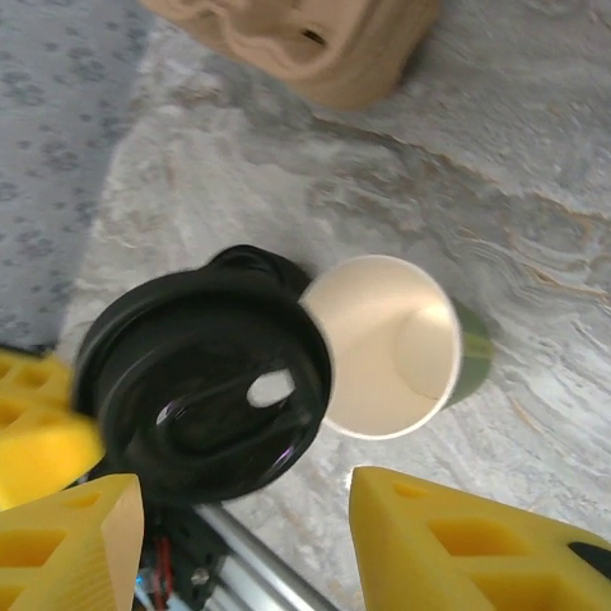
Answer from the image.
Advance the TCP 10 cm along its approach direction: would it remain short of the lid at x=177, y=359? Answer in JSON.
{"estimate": false}
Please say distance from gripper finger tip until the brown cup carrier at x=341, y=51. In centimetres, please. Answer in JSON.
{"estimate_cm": 25.9}
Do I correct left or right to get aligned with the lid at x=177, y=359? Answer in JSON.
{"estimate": "left"}
